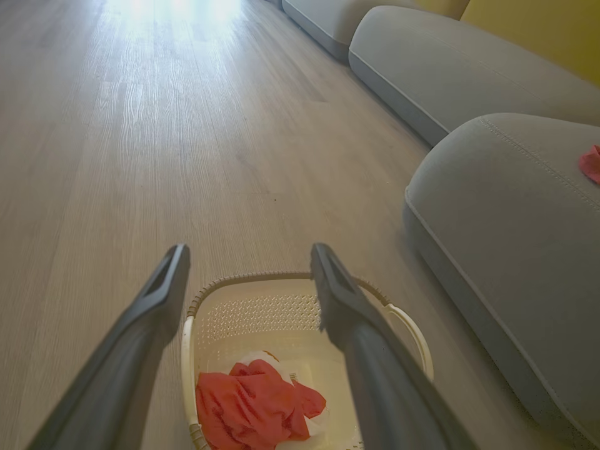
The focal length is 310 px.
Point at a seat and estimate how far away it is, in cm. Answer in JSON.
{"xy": [517, 213], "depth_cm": 48.2}
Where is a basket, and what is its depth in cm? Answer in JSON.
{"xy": [249, 312], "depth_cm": 47.9}
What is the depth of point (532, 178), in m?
0.467
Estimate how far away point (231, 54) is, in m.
1.548
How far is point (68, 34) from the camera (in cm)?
135.2
